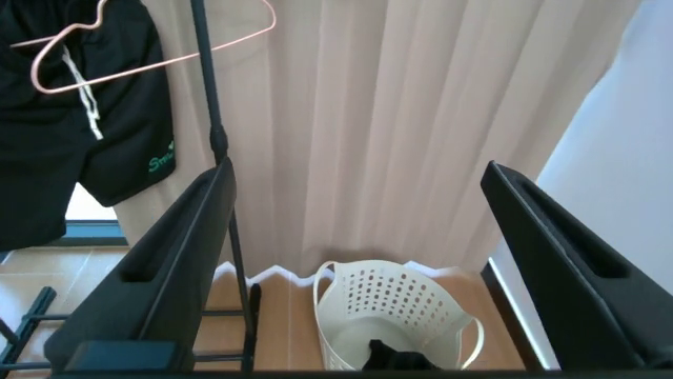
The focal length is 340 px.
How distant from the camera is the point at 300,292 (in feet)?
4.532

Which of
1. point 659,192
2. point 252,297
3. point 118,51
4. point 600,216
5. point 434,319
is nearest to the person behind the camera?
point 118,51

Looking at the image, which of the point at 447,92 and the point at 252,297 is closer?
the point at 447,92

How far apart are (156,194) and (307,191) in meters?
0.510

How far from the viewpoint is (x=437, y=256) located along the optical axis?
1.438m

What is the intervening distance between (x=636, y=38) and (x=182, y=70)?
45.80 inches

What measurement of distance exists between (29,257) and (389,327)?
1.492 m

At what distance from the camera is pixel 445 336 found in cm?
105.0

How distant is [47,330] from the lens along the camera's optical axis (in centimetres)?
117.1

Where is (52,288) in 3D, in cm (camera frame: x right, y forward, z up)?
(-107.3, 127.0, -37.4)

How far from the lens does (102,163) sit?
73.3 cm

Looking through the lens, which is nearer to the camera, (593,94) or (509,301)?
(593,94)

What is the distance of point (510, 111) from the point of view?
972 millimetres

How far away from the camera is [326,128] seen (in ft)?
3.142

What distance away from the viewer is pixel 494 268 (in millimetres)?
1406

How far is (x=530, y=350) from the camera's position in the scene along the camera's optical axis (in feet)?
3.900

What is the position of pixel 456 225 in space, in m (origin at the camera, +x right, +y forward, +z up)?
(0.479, 1.310, -0.136)

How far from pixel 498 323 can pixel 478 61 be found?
3.350 feet

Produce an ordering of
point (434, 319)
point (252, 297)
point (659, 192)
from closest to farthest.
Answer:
point (659, 192), point (434, 319), point (252, 297)

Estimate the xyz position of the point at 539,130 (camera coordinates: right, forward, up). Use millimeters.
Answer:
(641, 1038, 189)

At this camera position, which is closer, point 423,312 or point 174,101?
point 174,101

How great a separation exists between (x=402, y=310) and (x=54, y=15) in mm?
1217

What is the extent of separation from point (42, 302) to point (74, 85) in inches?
41.70
